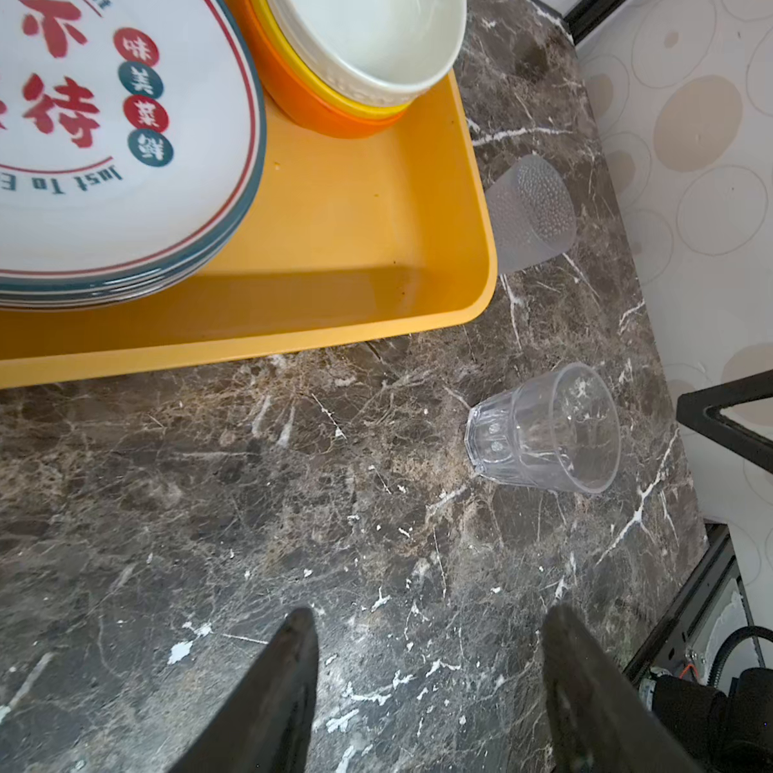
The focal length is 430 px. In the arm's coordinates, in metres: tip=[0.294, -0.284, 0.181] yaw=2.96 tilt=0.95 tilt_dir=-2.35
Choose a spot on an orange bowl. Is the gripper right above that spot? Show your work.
Orange bowl: pixel (308, 111)
Going straight down, the gripper lands at: (218, 569)
Offset right in the picture ≈ 0.007 m
Offset up in the picture ≈ 0.233 m
Picture right, in the arm's axes = (cos(yaw), sin(yaw)) = (cos(2.96), sin(2.96)) = (-0.984, 0.181)
Picture up, in the arm's axes = (-sin(yaw), cos(yaw)) = (-0.181, -0.984)
Move = offset right · picture right + offset up · picture up = 0.007 · (-0.984, 0.181) + 0.233 · (-0.181, -0.984) = (-0.049, -0.228) m
Goal = tip + move = (0.294, -0.284) + (-0.049, -0.228) = (0.245, -0.512) m
Distance to move = √((-0.049)² + (-0.228)²) = 0.233 m
Lined up (within 0.02 m)? 0.233 ≥ 0.02, so no
